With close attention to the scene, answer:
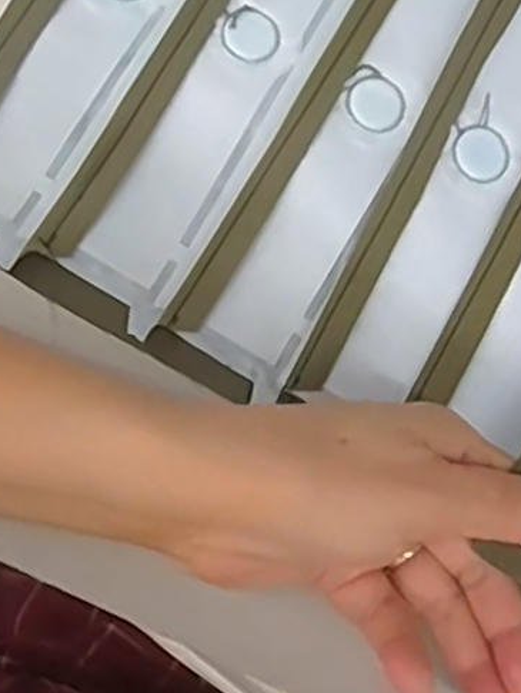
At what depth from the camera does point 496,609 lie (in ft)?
0.869

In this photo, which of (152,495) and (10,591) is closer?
(152,495)

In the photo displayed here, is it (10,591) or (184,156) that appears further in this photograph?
(10,591)

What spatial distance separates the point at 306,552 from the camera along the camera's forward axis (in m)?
0.236

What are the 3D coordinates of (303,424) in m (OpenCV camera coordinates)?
(0.012, 0.022, 0.242)

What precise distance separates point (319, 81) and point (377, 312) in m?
0.092

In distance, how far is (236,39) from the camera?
1.100 ft

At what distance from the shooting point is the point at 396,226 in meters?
0.314

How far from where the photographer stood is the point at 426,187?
0.318m

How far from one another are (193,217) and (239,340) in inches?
2.03

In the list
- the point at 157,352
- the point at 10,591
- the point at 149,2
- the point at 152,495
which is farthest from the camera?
the point at 10,591

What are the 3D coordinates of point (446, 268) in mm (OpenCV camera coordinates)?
(69, -29, 315)

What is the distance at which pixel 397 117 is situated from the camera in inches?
12.89

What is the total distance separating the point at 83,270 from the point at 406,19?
15.9 centimetres

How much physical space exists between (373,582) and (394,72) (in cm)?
19.1

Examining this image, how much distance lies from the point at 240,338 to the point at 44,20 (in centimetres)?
14.7

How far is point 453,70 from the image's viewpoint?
1.074 ft

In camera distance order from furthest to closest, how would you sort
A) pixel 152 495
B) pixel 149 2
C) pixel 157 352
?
pixel 149 2 > pixel 157 352 > pixel 152 495

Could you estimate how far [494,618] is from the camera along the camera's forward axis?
26.4cm

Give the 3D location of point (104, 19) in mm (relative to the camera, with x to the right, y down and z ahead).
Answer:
(-61, -128, 336)

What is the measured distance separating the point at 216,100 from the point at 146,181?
0.140ft

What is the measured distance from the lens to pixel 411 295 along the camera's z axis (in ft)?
1.024

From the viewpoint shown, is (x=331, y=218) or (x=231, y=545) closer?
(x=231, y=545)
